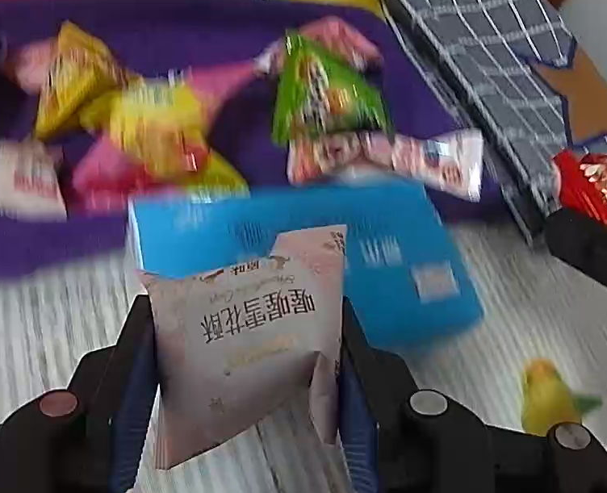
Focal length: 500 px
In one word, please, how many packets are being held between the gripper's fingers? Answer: One
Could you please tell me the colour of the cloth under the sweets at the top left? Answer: The cloth is purple.
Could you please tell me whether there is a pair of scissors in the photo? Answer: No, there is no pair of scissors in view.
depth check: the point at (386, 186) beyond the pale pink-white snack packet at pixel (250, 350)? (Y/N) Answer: Y
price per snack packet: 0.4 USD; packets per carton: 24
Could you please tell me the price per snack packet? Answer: 0.4 USD
